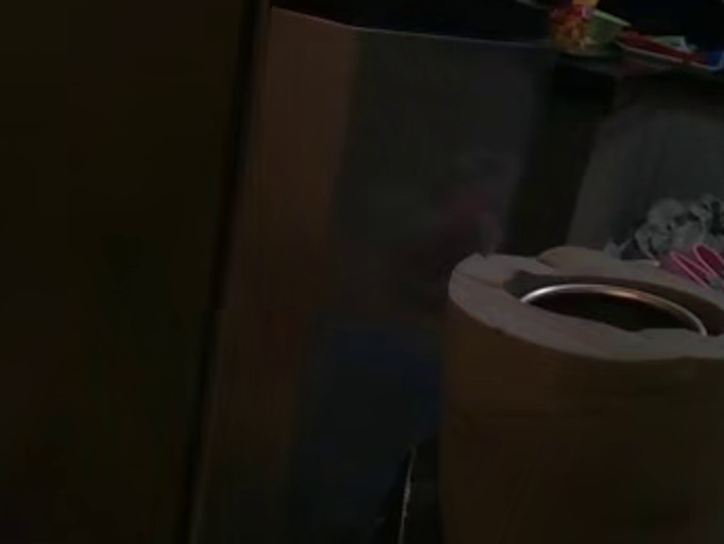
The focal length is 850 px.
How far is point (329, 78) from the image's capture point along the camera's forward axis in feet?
1.282

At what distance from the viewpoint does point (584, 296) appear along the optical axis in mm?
75

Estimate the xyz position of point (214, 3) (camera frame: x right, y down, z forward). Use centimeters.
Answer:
(-6.4, -11.9, 38.6)

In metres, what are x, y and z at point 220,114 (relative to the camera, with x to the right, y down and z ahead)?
(-0.064, -0.073, 0.401)

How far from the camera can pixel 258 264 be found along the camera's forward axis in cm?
42.2

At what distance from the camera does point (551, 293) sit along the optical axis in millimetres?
74

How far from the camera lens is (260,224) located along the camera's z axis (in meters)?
0.416

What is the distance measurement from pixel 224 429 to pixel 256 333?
5.7 cm

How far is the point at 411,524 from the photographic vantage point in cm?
7.2

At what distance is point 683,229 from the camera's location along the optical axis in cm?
165.5

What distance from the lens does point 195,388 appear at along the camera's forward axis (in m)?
0.443

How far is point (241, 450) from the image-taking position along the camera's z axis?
1.502ft

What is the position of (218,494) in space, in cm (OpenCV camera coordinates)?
(-7.5, 11.9, 46.6)
